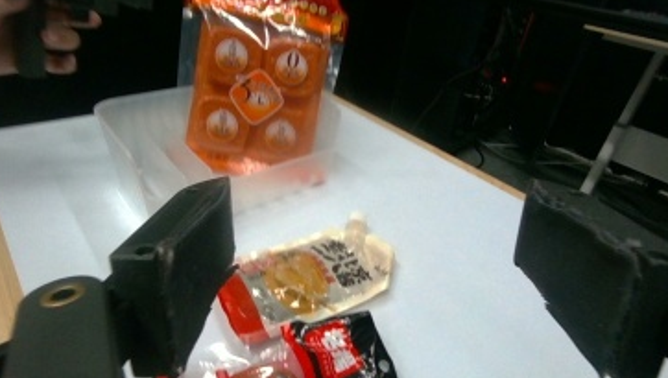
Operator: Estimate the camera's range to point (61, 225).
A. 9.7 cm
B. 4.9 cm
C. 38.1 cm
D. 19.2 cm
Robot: C
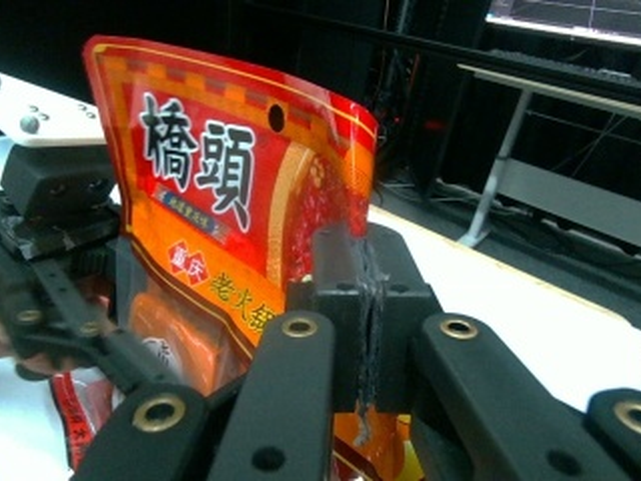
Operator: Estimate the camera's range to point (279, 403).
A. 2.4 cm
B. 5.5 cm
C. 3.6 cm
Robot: B
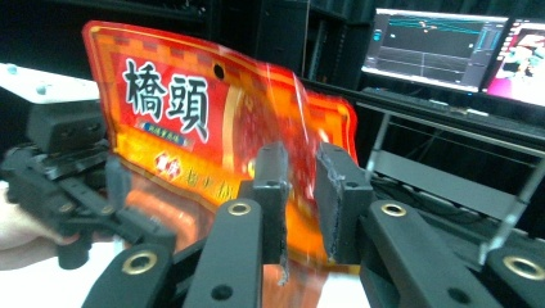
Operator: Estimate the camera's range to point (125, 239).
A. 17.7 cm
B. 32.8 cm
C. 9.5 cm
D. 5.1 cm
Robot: A
